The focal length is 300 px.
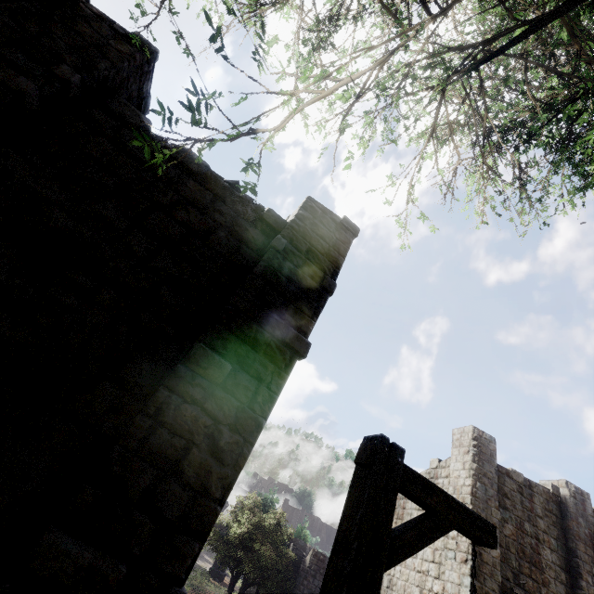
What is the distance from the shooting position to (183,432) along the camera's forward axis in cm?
323

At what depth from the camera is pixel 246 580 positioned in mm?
21406

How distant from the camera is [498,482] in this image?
13.3 m

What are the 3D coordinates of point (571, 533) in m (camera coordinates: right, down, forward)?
(11.77, 10.13, 12.74)

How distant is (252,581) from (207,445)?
2626cm

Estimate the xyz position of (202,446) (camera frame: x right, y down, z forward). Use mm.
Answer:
(-1038, 1651, 3271)

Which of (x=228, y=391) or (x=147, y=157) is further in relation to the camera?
(x=228, y=391)

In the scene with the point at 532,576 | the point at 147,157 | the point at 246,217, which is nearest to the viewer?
the point at 147,157

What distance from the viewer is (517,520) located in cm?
1264

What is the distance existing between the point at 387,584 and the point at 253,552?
11186mm

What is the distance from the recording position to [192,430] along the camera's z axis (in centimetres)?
328

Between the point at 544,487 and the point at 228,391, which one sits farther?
the point at 544,487

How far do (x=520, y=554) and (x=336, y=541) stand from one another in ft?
50.5

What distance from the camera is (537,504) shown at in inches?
523

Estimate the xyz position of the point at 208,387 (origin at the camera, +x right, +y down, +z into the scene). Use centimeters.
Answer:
(-106, 108, 354)

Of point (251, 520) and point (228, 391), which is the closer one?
point (228, 391)

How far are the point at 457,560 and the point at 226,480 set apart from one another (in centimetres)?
1338

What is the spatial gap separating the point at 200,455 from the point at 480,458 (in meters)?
14.7

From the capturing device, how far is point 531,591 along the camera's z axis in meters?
11.3

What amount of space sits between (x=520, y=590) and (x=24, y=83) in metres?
19.7

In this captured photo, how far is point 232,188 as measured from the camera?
218 inches

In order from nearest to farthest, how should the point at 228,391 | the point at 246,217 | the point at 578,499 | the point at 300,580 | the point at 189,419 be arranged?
1. the point at 189,419
2. the point at 228,391
3. the point at 246,217
4. the point at 578,499
5. the point at 300,580

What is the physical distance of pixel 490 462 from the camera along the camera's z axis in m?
13.3
